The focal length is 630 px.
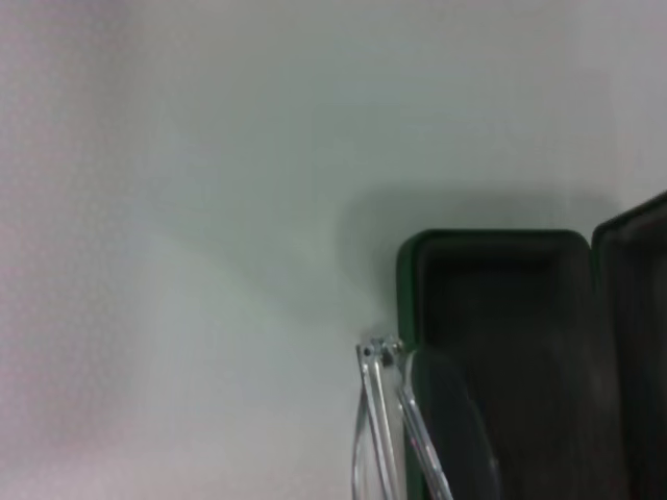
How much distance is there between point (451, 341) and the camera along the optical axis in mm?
201

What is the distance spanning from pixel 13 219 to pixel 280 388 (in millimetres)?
88

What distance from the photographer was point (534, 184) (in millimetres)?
219

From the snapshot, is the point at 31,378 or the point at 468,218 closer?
the point at 31,378

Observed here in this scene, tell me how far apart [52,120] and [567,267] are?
0.165 meters

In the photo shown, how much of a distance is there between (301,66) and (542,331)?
0.381 ft

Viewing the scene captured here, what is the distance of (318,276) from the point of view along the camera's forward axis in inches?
7.67

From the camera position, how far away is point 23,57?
0.585ft

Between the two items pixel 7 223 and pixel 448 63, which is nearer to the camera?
pixel 7 223

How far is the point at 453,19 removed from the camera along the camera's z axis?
0.715ft

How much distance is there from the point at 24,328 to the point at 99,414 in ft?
0.100

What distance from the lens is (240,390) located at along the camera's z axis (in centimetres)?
18.5

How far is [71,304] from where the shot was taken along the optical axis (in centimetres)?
17.5

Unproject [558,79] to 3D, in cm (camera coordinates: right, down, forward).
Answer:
(7.7, -6.1, 22.6)

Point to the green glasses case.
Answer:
[490,301]

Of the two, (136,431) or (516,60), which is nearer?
(136,431)

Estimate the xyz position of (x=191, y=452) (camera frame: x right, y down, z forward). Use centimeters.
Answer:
(-4.2, 5.7, 17.9)

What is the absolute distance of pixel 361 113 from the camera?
20.5 cm
